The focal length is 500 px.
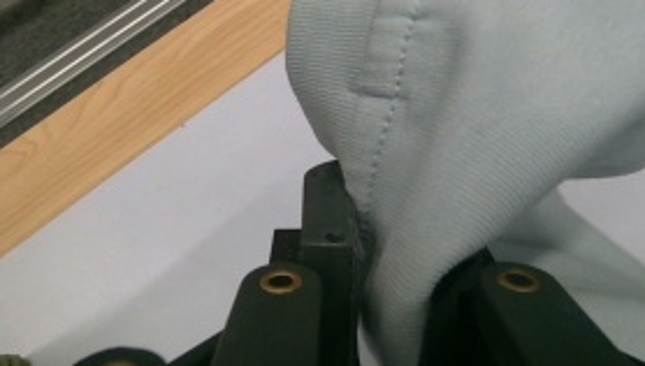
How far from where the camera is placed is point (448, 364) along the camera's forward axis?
84 mm

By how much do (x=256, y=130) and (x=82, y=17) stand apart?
104.0 cm

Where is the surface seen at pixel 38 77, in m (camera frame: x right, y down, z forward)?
(-0.656, -0.244, 1.135)

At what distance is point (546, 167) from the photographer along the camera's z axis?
0.079 m

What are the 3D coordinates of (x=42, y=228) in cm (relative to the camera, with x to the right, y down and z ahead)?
(-20.2, 3.3, 35.8)

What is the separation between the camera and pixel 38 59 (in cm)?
115.3

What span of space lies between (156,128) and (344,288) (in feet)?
1.157

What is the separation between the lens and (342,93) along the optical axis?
0.094m

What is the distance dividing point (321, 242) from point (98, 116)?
381 millimetres

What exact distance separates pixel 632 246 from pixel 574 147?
30.2 cm

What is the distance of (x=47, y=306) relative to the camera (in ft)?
1.111

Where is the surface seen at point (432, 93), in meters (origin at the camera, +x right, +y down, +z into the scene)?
(0.019, -0.015, 0.087)

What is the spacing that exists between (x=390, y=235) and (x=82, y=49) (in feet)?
4.095

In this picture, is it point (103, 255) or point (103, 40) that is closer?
point (103, 255)

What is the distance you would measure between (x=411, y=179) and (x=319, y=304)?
0.103ft

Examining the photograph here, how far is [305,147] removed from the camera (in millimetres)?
367

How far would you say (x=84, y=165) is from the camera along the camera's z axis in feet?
1.293

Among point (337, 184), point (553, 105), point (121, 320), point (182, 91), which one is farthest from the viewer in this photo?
point (182, 91)

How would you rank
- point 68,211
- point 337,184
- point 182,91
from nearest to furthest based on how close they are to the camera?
point 337,184, point 68,211, point 182,91

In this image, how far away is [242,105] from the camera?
38.2 centimetres

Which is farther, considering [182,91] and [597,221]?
[182,91]

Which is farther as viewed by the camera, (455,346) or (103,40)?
(103,40)

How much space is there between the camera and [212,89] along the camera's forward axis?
41.2cm
